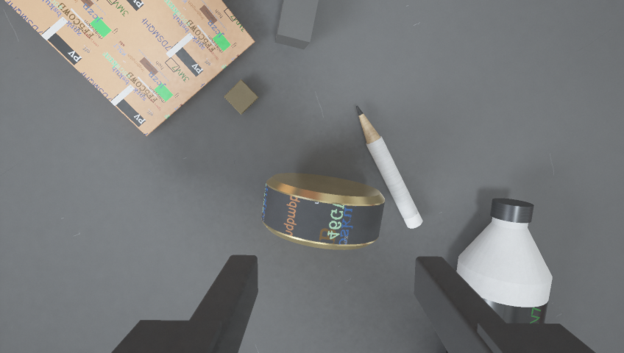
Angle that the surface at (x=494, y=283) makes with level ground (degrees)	44
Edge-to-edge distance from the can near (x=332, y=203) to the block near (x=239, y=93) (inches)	2.1
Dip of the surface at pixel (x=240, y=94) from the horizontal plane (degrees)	0
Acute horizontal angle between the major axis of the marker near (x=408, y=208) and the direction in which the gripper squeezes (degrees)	61
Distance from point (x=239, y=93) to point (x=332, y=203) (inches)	4.6
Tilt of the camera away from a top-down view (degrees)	13
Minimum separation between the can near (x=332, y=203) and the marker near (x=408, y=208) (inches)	0.9
